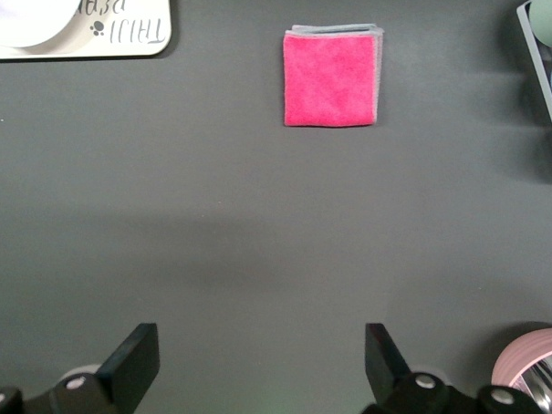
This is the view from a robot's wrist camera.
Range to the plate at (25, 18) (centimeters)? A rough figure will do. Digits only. 49
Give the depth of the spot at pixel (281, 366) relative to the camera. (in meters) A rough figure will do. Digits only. 0.57
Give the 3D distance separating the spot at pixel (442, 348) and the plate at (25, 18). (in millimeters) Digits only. 767
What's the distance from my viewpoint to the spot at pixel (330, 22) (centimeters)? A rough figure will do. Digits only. 45
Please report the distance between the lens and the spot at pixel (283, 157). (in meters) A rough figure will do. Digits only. 0.49
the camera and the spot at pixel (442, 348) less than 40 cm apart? No
